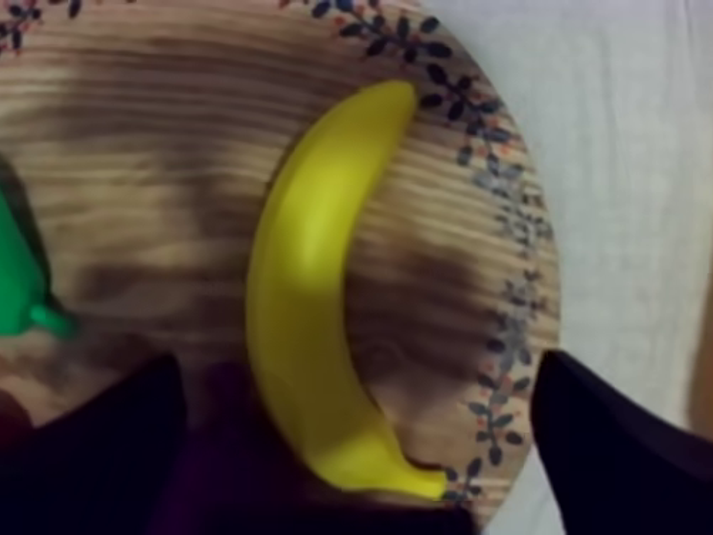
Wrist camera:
Please report the distance between the lens and the spot at pixel (x=671, y=94).
Options: 0.206 metres | 0.109 metres
=> 0.206 metres
Distance of the spot at pixel (x=671, y=94) relative to the spot at pixel (x=74, y=343)?
Options: 0.268 metres | 0.138 metres
=> 0.268 metres
Let me know the depth of the spot at pixel (x=447, y=305).
Options: 0.112 metres | 0.346 metres | 0.064 metres | 0.197 metres
=> 0.197 metres
How far into the scene is the spot at pixel (x=286, y=184), counting from the camera?
Options: 0.161 metres | 0.075 metres | 0.347 metres
=> 0.161 metres
What's the camera's distance to the spot at pixel (x=7, y=322)?
Options: 0.086 metres | 0.162 metres
=> 0.162 metres
